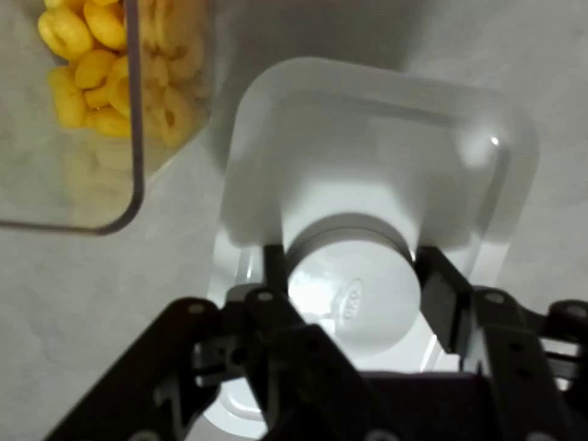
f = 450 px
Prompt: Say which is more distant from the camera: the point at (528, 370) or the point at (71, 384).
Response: the point at (71, 384)

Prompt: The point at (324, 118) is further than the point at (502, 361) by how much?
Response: around 72 millimetres

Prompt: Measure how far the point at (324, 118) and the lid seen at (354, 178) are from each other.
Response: around 26 millimetres

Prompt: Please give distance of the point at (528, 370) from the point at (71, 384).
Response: around 416 millimetres

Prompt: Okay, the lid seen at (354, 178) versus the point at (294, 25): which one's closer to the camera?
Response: the lid seen at (354, 178)

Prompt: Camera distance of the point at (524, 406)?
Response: around 78 millimetres

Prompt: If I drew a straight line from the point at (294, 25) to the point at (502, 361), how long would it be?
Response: around 238 millimetres

